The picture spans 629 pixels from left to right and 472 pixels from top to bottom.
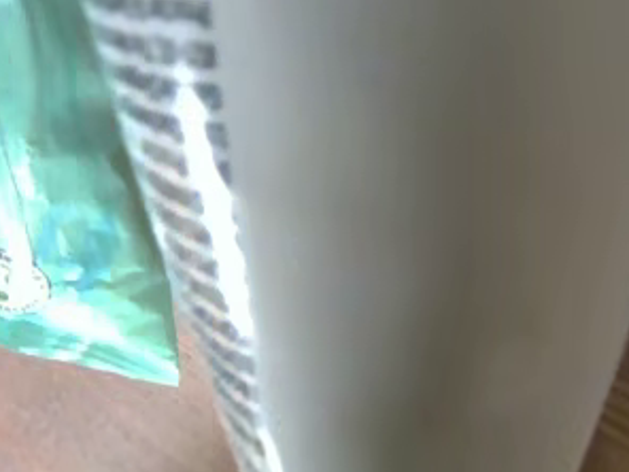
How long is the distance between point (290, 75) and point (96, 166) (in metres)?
0.063

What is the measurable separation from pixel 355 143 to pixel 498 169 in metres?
0.011

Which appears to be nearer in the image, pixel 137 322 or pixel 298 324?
pixel 298 324

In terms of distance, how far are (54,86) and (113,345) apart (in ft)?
0.160

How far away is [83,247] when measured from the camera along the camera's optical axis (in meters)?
0.113

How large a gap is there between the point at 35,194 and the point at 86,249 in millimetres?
12

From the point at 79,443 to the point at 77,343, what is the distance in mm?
91

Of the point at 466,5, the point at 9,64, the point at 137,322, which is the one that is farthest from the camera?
the point at 137,322

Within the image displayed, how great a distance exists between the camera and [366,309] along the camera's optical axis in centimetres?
5.7

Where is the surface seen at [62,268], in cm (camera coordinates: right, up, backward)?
(-3.9, -0.5, -11.5)

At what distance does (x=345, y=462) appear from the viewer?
0.063 meters

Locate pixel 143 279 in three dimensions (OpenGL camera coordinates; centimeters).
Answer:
(-2.8, -0.7, -12.0)

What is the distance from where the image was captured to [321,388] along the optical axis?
0.061 metres

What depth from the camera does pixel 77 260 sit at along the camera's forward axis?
4.51 inches

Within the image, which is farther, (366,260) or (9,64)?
(9,64)

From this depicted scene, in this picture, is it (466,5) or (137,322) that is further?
(137,322)

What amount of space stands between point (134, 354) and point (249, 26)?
0.300 ft

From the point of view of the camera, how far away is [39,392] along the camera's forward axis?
209 millimetres

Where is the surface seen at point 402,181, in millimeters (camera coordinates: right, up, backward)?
(7, 4, -52)

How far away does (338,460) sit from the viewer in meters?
0.063

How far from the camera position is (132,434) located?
7.30 inches

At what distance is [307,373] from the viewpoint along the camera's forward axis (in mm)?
61

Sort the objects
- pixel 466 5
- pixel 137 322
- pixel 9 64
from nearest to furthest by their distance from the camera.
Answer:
pixel 466 5, pixel 9 64, pixel 137 322
